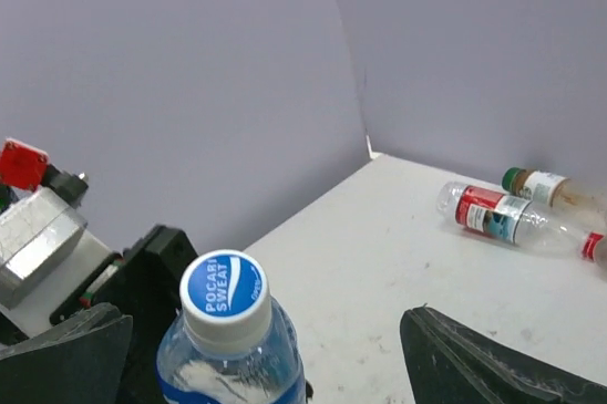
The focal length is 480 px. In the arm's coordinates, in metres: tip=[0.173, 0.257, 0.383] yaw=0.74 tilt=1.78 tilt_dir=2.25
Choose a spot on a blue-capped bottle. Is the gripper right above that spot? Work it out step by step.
Blue-capped bottle: at (229, 364)
Where the gripper would land: (263, 314)
Gap right in the picture ~ -0.022 m
Gap up in the picture ~ 0.007 m, after correcting for the viewing angle (in raw pixels, the point is below the landing spot)
Picture right, in the arm's axes = (cos(yaw), sin(yaw)) = (cos(0.74), sin(0.74)) = (0.738, 0.674)
Picture up, in the arm's axes = (-sin(yaw), cos(yaw)) = (-0.674, 0.738)
Move = gap right * picture right + gap up * picture up = -0.022 * (0.738, 0.674) + 0.007 * (-0.674, 0.738) = (-0.021, -0.010) m
Goal = tip + move = (0.173, 0.257) + (-0.021, -0.010) = (0.152, 0.247) m
Length of the move = sqrt((-0.021)**2 + (-0.010)**2) = 0.023 m
Lined up (within 0.02 m)? 0.023 >= 0.02, so no
